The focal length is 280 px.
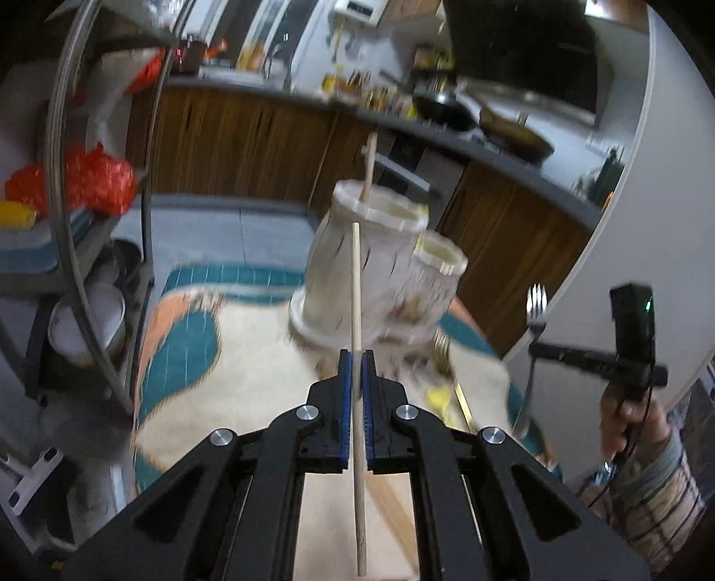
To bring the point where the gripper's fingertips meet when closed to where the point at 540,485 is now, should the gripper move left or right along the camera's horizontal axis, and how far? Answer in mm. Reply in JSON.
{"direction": "right", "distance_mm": 47}

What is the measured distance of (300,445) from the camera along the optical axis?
0.224ft

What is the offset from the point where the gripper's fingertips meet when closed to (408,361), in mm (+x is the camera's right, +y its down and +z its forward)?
(62, 44, 176)

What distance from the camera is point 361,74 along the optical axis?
59.61 inches

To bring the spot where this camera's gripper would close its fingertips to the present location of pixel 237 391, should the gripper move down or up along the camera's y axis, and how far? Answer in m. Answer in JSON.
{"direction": "down", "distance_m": 0.047}

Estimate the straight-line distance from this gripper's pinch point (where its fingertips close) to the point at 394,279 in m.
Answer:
0.111

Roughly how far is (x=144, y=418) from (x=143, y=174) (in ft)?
2.506

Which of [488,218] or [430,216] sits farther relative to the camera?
[430,216]

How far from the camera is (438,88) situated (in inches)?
52.12

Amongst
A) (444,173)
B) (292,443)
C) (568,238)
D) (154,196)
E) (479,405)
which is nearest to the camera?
(292,443)

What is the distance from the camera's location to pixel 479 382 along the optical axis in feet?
1.022

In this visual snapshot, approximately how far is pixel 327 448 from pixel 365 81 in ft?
6.991

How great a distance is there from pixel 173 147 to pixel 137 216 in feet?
1.442

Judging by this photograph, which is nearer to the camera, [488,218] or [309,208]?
[488,218]

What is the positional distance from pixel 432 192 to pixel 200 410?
78.4cm

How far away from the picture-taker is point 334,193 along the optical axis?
207 mm

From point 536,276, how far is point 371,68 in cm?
189.3

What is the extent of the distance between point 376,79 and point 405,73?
0.250m

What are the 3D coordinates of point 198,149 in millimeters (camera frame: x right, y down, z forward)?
(-852, -787, 1177)

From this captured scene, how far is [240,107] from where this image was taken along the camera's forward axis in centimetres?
112.6

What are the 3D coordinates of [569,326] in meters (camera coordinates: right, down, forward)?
(0.358, 0.055, 0.351)

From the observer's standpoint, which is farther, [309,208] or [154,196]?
[309,208]

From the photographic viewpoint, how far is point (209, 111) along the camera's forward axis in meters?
1.066

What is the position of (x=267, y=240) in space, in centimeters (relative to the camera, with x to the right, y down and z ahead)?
(-46.7, -28.4, 141.5)

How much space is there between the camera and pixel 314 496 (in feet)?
0.512

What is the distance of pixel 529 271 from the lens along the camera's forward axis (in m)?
0.523

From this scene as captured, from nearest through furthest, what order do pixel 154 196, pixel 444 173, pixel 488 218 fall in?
pixel 488 218 → pixel 444 173 → pixel 154 196
